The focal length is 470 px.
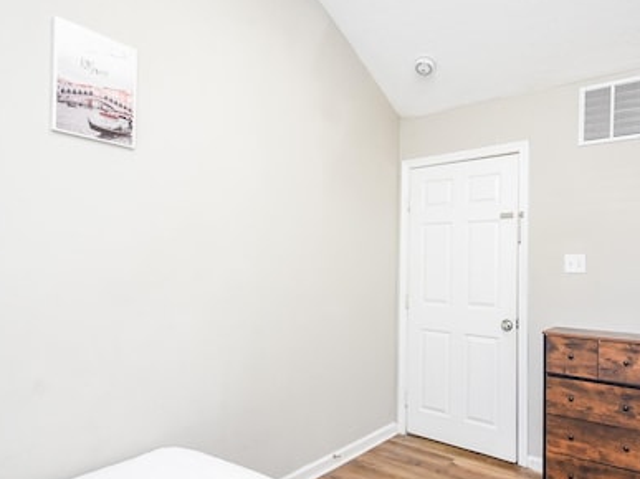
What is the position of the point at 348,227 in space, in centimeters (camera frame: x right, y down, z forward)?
(20, -8, 312)

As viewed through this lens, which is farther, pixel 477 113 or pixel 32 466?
pixel 477 113

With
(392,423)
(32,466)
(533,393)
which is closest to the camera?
(32,466)

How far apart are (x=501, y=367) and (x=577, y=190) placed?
124cm

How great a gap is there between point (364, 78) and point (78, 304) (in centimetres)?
236

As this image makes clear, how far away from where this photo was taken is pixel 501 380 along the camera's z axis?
9.95 ft

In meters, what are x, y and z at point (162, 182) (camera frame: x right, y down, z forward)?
(-0.67, -0.24, 2.09)

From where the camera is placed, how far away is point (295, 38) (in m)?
2.76

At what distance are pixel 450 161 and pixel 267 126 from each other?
147cm

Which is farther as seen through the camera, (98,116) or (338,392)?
(338,392)

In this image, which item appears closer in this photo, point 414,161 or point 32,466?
point 32,466

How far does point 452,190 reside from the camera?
11.0 ft

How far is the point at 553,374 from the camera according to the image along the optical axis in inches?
98.7

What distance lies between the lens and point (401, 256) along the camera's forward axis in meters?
3.56

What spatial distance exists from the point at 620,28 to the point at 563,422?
85.6 inches

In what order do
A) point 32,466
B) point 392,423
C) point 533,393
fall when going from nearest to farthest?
1. point 32,466
2. point 533,393
3. point 392,423

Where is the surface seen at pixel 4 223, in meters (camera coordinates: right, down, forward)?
(-1.04, -0.05, 1.62)

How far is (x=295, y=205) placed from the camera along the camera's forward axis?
2.72 m

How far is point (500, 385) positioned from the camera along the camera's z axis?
3.04 meters

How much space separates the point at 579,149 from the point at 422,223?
115cm

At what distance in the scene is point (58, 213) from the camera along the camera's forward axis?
1.76m

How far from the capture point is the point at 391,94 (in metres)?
3.48

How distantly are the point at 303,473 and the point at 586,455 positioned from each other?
61.7 inches
